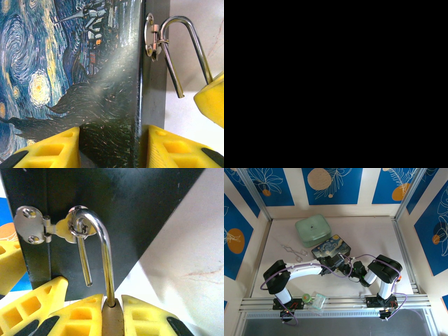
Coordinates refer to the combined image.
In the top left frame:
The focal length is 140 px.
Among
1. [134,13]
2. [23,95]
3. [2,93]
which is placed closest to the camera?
[134,13]

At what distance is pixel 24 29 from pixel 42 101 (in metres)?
0.066

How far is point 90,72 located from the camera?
0.083 metres

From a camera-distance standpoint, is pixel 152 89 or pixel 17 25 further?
pixel 17 25

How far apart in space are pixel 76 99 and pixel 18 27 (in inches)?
3.74

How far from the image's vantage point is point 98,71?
0.263 ft

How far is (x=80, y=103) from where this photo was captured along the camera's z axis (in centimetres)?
8.7

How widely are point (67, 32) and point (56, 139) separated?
6.8 cm

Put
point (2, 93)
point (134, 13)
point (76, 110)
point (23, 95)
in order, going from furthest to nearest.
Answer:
point (2, 93)
point (23, 95)
point (76, 110)
point (134, 13)

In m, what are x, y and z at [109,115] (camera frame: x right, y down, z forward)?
(-0.002, 0.019, 0.078)

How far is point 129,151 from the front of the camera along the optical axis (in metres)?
0.072

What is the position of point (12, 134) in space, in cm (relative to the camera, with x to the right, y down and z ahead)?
(-9.7, 5.0, 13.2)

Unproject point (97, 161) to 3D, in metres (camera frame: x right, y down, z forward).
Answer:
(-0.009, 0.047, 0.082)

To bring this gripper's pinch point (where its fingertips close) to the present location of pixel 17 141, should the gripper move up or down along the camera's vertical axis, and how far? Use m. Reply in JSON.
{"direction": "down", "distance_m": 0.020}

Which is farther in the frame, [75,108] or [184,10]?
[184,10]

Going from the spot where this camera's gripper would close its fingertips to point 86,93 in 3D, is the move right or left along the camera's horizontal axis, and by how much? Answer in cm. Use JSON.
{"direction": "left", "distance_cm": 1.7}

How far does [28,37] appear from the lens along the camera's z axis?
0.117 metres

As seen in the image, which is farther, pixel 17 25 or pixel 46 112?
pixel 17 25

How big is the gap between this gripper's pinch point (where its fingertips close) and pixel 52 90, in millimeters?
55

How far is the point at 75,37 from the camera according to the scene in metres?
0.089

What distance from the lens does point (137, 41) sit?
0.069 m

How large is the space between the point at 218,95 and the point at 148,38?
0.143 feet

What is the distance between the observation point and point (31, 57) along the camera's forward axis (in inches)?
4.51

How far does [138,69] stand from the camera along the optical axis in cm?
6.9

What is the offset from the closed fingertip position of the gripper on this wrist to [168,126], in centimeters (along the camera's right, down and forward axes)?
(5.6, 1.0, 4.7)

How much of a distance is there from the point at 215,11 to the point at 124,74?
0.364 feet

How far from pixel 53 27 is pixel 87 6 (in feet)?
0.109
